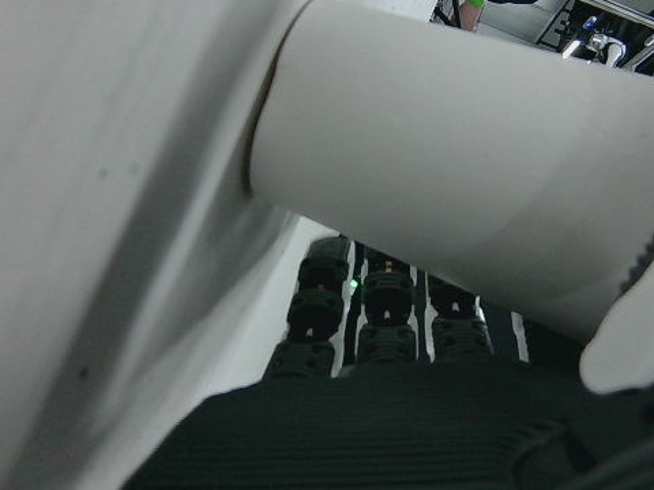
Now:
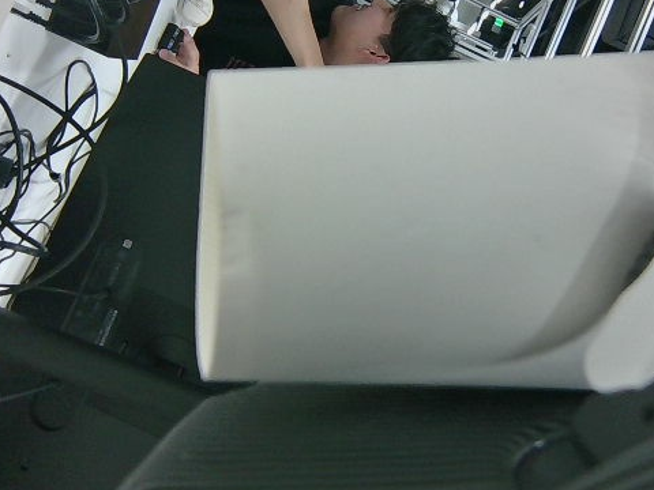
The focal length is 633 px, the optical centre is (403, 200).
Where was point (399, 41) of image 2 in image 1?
hidden
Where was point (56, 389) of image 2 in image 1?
out of view
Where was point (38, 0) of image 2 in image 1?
hidden
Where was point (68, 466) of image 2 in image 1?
out of view
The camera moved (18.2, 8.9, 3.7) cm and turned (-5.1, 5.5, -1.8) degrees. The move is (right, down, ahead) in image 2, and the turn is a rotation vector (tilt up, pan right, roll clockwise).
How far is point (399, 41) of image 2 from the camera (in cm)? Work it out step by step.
Same point in image 1: hidden, so can't triangulate
Depth by eye ≈ 122.3 cm
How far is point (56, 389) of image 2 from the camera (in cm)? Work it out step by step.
Same point in image 1: out of view, so can't triangulate
Depth by eye ≈ 58.6 cm
